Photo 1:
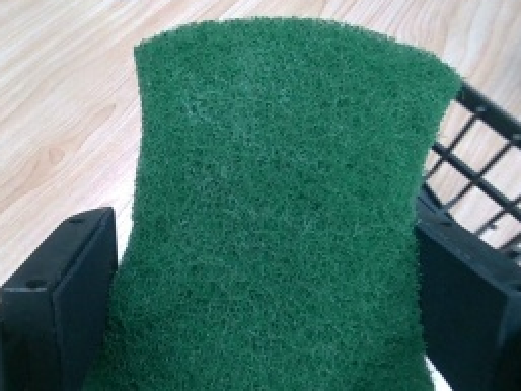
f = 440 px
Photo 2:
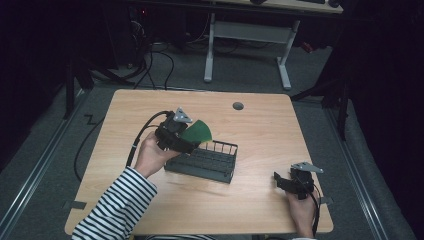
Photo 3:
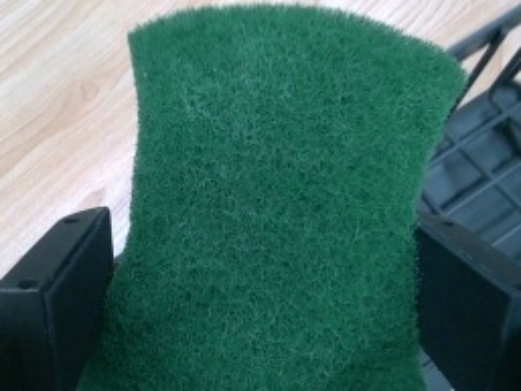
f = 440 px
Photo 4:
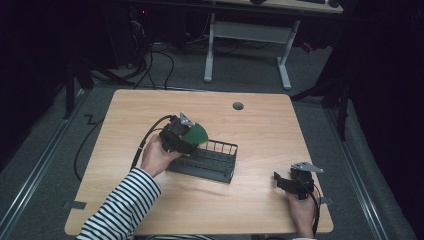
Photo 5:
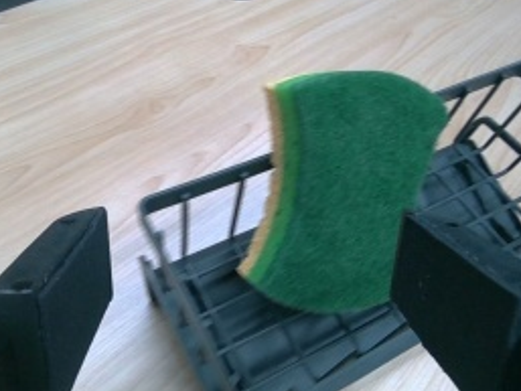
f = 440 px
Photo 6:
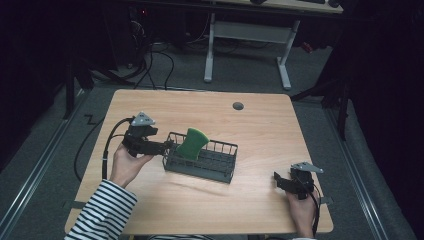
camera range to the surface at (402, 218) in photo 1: 0.09 m.
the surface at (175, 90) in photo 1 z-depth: 0.09 m.
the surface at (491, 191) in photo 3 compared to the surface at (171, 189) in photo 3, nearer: The surface at (171, 189) in photo 3.
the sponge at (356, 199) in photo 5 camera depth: 0.18 m.
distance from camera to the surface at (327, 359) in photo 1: 0.08 m.
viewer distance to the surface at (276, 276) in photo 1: 0.08 m.
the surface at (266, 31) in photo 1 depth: 0.09 m.
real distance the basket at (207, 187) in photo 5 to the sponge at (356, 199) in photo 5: 0.06 m.
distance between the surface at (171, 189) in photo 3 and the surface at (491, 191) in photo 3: 0.16 m.
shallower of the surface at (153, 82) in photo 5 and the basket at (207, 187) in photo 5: The basket at (207, 187) in photo 5.
